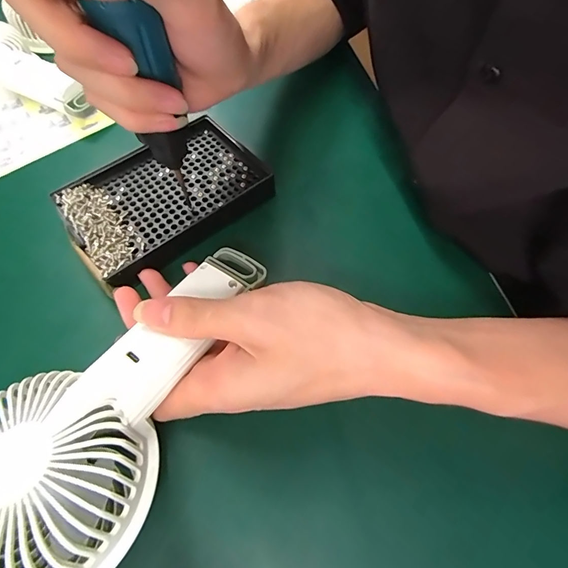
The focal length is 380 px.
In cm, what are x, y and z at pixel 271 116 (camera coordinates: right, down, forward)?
(-1.2, -15.8, 34.1)

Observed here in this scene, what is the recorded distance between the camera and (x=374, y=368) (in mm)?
175

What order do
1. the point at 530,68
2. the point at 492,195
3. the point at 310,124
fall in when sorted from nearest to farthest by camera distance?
1. the point at 530,68
2. the point at 492,195
3. the point at 310,124

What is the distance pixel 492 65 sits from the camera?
19.1 cm

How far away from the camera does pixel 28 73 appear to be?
339 mm

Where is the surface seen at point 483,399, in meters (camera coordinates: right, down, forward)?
(0.088, 0.050, 0.184)

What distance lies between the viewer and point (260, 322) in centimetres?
17.3

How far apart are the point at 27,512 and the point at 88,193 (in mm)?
197

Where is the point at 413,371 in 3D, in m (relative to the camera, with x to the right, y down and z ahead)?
(0.056, 0.036, 0.177)

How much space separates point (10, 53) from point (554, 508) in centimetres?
53.2

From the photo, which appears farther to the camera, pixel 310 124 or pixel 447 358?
pixel 310 124

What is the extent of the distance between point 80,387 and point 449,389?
16.7 cm

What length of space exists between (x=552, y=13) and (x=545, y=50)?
15 millimetres

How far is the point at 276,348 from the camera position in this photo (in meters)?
0.171

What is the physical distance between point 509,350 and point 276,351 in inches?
4.27

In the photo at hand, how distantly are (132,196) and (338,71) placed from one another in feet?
0.791

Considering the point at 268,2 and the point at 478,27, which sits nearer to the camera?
the point at 478,27

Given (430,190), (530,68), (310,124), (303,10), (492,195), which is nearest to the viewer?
(530,68)

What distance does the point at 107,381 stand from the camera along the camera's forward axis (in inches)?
7.33

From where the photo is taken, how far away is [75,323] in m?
0.253

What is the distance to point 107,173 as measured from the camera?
0.920 ft

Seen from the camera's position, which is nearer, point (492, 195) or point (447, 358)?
point (447, 358)

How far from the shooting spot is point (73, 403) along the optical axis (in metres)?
0.177
